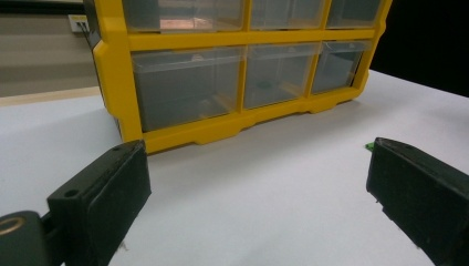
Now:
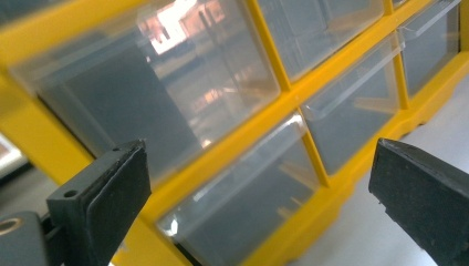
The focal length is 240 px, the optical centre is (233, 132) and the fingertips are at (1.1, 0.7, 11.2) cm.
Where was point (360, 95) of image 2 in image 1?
[284, 80]
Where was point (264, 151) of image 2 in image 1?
[215, 55]
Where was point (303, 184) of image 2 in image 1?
[224, 107]
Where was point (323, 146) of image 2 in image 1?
[249, 85]
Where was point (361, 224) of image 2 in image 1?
[247, 141]
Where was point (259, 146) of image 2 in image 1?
[213, 50]
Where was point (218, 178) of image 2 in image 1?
[179, 52]
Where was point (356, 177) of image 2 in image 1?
[258, 118]
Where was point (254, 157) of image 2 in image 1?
[207, 54]
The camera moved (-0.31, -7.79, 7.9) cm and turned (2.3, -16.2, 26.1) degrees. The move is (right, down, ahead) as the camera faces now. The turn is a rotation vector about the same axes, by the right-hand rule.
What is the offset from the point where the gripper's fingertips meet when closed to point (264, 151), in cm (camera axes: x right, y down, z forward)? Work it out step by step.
Match in image 1: (215, 55)
Lens distortion: small
Without the rotation = (215, 55) rotated by (-2.3, 16.2, -26.1) degrees = (251, 66)
Shift in y = 66 - 151 = -85 px
Pixels from centre = 66 - 132 = -66 px
Depth = (focal length * move down - pixels from centre * move ahead) / shift = (240 * (-7.79) - (-66) * 7.9) / (-85) = (-1869.6 - (-521.4)) / (-85) = -1348.2 / (-85) = 15.9 cm
Right of the camera = (x - centre x) * depth / focal length = (264 - 233) * 15.9 / 240 = 2.1 cm
Down from the camera = (y - centre y) * depth / focal length = (151 - 132) * 15.9 / 240 = 1.3 cm
From the fingertips = (right, down, depth) - fingertips = (2.1, 1.3, 15.9) - (1.1, 0.7, 11.2) = (1.0, 0.6, 4.7) cm
Would the fingertips close on that exact spot? no
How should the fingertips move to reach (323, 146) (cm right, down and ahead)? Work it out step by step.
Match in image 1: (249, 85)
Lens distortion: small
Without the rotation = (249, 85) rotated by (-2.3, 16.2, -26.1) degrees = (296, 75)
Shift in y = 75 - 146 = -71 px
Pixels from centre = 75 - 132 = -57 px
Depth = (focal length * move down - pixels from centre * move ahead) / shift = (240 * (-7.79) - (-57) * 7.9) / (-71) = (-1869.6 - (-450.3)) / (-71) = -1419.3 / (-71) = 20.0 cm
Right of the camera = (x - centre x) * depth / focal length = (323 - 233) * 20.0 / 240 = 7.5 cm
Down from the camera = (y - centre y) * depth / focal length = (146 - 132) * 20.0 / 240 = 1.2 cm
From the fingertips = (right, down, depth) - fingertips = (7.5, 1.2, 20.0) - (1.1, 0.7, 11.2) = (6.4, 0.5, 8.8) cm
Would the fingertips close on that exact spot? no
